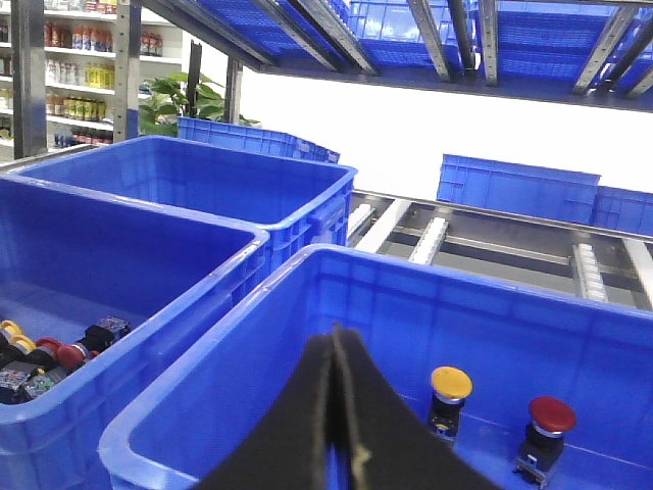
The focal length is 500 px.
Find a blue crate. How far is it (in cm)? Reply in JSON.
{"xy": [513, 188], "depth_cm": 105.8}
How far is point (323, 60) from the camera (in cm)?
115.1
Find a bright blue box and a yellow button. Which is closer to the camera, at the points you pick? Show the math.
Bright blue box: at (209, 174), depth ≈ 84.5 cm
Yellow button: at (450, 382), depth ≈ 44.7 cm
Depths: 44.7 < 84.5
Closer: yellow button
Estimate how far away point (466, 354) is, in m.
0.478
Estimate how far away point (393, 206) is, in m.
0.952
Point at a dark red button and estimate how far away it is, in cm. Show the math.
Position in the image: (552, 413)
Opposite edges: (531, 413), (573, 413)
Apparent span = 573 - 531 = 42 px
True span ≈ 3.5 cm
Distance from the camera = focal length × true span / apparent span = 500 × 3.5 / 42 = 41.7 cm
